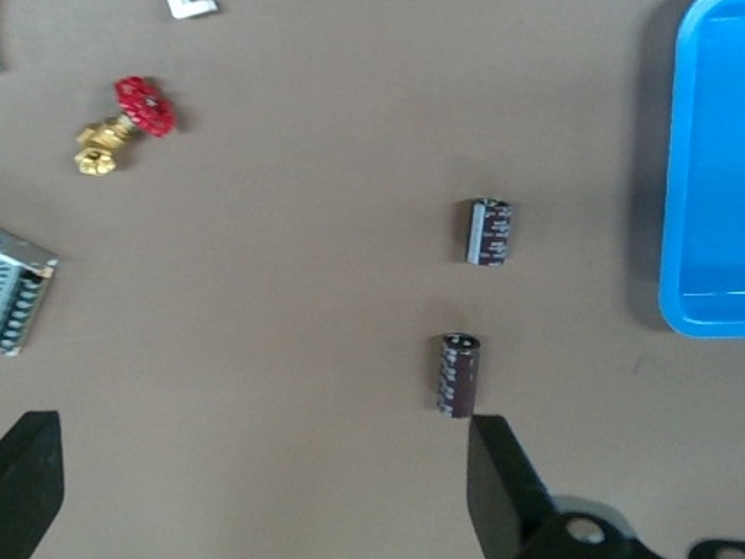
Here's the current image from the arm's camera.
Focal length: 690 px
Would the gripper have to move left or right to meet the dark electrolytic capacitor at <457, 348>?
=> Right.
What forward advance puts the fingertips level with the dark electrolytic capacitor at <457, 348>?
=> Approximately 37.1 centimetres.
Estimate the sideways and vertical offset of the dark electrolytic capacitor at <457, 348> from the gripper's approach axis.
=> 12.7 centimetres right; 9.4 centimetres down.
